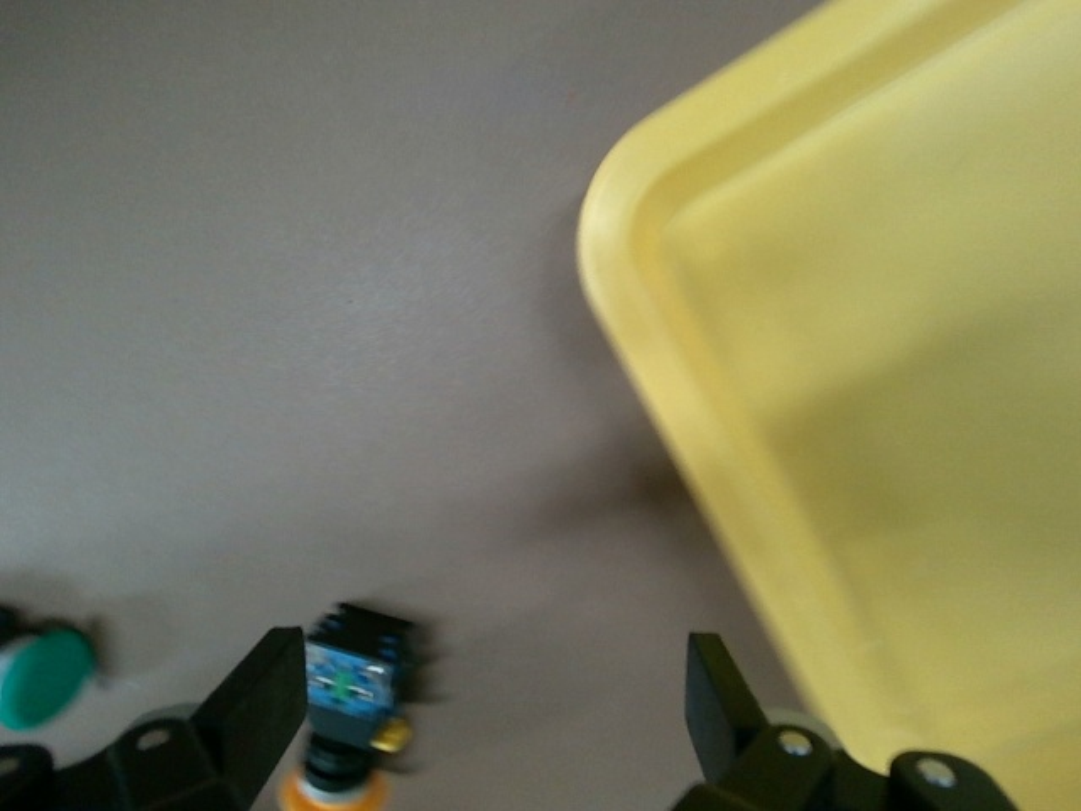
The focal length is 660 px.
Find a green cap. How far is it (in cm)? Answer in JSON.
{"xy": [46, 671], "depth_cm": 26.2}
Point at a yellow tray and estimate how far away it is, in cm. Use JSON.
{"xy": [831, 245], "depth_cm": 19.8}
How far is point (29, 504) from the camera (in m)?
0.270
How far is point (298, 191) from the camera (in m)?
0.223
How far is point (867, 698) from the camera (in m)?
0.201
